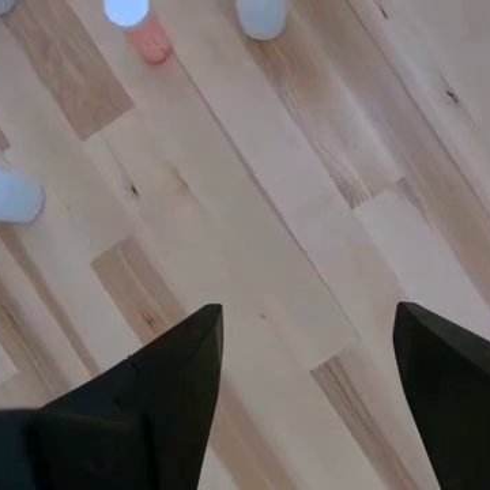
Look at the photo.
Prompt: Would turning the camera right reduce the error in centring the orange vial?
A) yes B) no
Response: B)

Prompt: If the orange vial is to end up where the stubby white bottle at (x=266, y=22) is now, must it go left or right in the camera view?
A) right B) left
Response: A)

